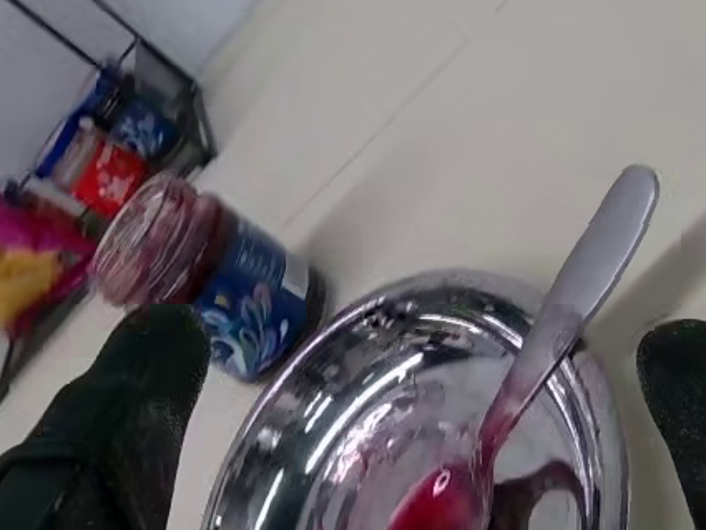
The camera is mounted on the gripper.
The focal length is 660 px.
### How far away from the viewer does point column 661, row 333 sit in m? Answer in JSON.
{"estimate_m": 0.098}

### The spoon near column 552, row 333 closer than the open jam jar near column 211, row 274? Answer in JSON.
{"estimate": true}

### which is nearer, the round steel dish near column 240, row 520 or point column 193, row 34
Answer in JSON.
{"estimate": "round steel dish near column 240, row 520"}

### Along the viewing direction, how far away is point column 190, row 62 in m? Answer in JSON.
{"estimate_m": 0.667}

### Could you estimate how far point column 412, row 319 is from the camera in m? Answer in JSON.
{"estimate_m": 0.208}

### What's the z-distance of point column 460, row 454 from the camera in m? Answer in JSON.
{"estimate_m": 0.174}

### Tell me: point column 123, row 173 or point column 250, row 274, which is nearer the camera? Answer in JSON.
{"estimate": "point column 250, row 274"}

### Let me check the distance from the round steel dish near column 240, row 520 to the spoon near column 552, row 333. Answer in m. Answer in JSON.
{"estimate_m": 0.130}

